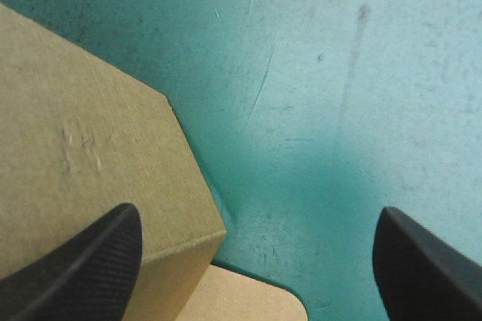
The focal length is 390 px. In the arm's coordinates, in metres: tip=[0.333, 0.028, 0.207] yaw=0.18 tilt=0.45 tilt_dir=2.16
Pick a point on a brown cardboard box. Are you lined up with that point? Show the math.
Brown cardboard box: at (92, 141)
Going straight down, the gripper lands at: (291, 190)
Offset right in the image ≈ -0.066 m
Offset up in the image ≈ 0.028 m
Image right, in the arm's axes = (cos(yaw), sin(yaw)) = (cos(0.18), sin(0.18)) = (0.984, 0.179)
Image up, in the arm's axes = (-sin(yaw), cos(yaw)) = (-0.179, 0.984)
Move = offset right × image right + offset up × image up = -0.066 × (0.984, 0.179) + 0.028 × (-0.179, 0.984) = (-0.070, 0.016) m
New position = tip + move = (0.333, 0.028) + (-0.070, 0.016) = (0.263, 0.044) m
Distance to move = √((-0.070)² + 0.016²) = 0.072 m
Lined up (within 0.02 m)? 0.072 ≥ 0.02, so no
